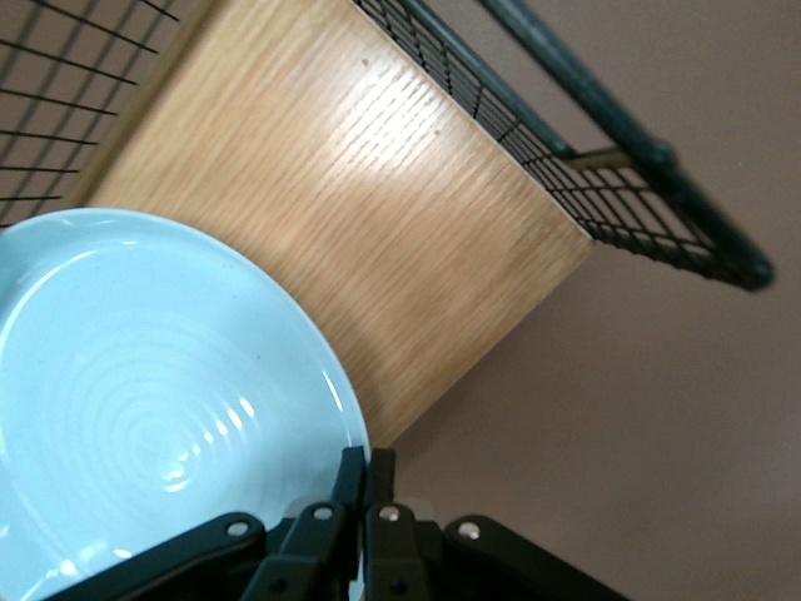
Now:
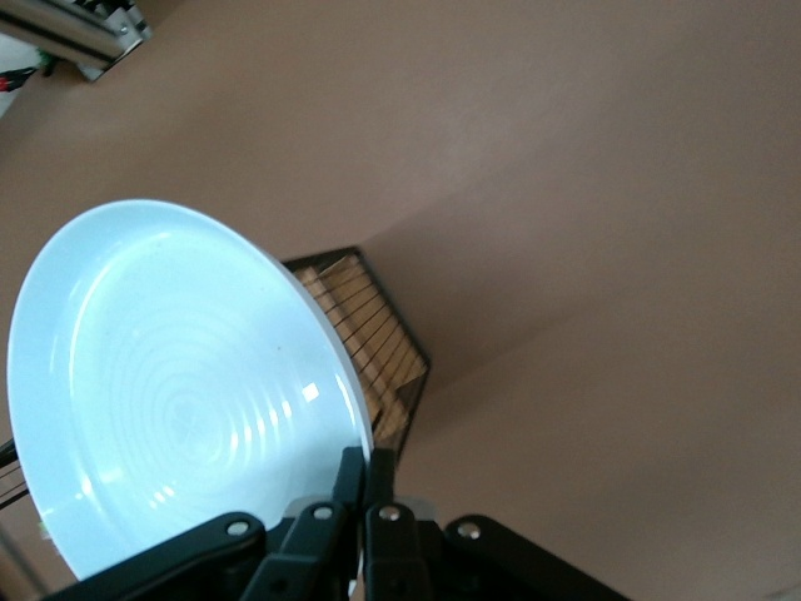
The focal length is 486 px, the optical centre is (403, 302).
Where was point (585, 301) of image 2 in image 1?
[782, 21]
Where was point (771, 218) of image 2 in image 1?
out of view
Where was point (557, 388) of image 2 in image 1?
[754, 201]
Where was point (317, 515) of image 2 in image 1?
on the gripper
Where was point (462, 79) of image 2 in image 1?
out of view
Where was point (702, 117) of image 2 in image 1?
out of view
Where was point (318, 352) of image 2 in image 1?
moved
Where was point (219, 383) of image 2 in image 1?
moved
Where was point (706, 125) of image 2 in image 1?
out of view
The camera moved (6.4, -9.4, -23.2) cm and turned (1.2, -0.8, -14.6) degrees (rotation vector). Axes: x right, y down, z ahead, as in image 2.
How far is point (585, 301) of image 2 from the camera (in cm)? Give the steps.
In image 1: (782, 21)
Lens distortion: small
With the camera's turn undone = (782, 21) rotated by (-1.2, 0.8, 14.6) degrees = (847, 136)
Disparity in x = 847 - 585 = 262 px
Pixels from centre = 847 - 403 = 444 px
Depth = (focal length × move right - pixels from centre × move ahead) / disparity = (486 × 6.4 - 444 × (-23.2)) / 262 = (3110.4 - (-10300.8)) / 262 = 13411.2 / 262 = 51.2 cm
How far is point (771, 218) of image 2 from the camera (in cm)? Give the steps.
In image 1: out of view, so can't triangulate
Estimated depth ≈ 46.7 cm
